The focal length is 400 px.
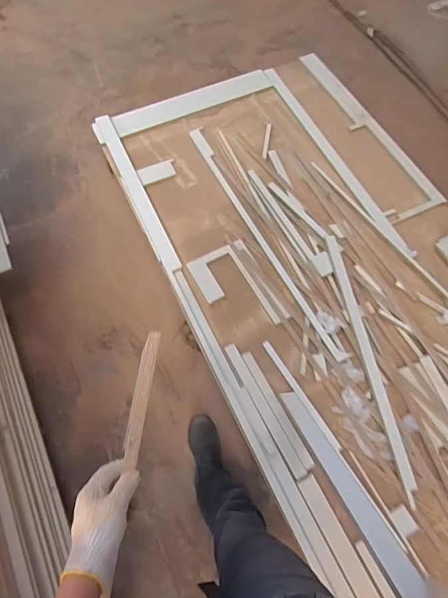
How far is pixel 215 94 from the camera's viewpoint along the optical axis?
75.08 inches

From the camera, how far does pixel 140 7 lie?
236.8 centimetres

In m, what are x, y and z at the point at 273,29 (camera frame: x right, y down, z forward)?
(0.280, -1.515, 2.281)

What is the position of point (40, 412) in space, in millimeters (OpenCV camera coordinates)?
(-655, 405, 1428)

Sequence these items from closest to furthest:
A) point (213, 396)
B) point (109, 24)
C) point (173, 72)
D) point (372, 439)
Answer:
1. point (372, 439)
2. point (213, 396)
3. point (173, 72)
4. point (109, 24)

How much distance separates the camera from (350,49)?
7.385 feet

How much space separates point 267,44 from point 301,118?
745 mm

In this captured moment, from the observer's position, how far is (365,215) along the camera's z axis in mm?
1625

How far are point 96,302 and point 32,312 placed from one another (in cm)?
25.4

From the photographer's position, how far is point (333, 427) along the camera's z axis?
130.1 cm

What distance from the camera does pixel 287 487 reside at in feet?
3.976

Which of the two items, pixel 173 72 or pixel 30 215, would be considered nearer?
pixel 30 215

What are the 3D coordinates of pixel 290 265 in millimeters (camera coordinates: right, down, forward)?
(256, -130, 1555)

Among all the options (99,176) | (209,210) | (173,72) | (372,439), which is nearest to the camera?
(372,439)

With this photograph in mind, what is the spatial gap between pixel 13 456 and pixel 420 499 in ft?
3.981

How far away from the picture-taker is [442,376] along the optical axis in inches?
52.99

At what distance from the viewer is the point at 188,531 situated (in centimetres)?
129.6

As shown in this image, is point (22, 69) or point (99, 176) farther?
point (22, 69)

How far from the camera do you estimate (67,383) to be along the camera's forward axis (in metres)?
1.494

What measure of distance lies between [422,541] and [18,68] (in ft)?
8.929

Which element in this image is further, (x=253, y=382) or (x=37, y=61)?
(x=37, y=61)

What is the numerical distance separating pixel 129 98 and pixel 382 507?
207.4 cm

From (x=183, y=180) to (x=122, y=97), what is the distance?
70.5 cm
